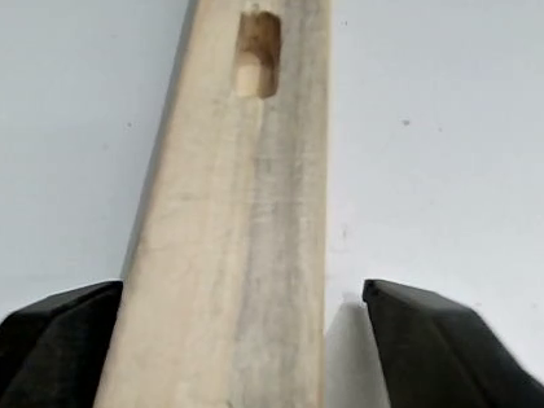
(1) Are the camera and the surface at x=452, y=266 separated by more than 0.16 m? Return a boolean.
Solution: false
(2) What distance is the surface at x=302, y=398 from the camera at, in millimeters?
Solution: 71 mm
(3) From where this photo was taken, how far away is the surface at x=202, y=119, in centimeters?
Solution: 10.9 cm
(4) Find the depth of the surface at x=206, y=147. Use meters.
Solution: 0.104 m
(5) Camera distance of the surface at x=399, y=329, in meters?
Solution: 0.081 m
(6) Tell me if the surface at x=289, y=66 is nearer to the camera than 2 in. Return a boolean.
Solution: false
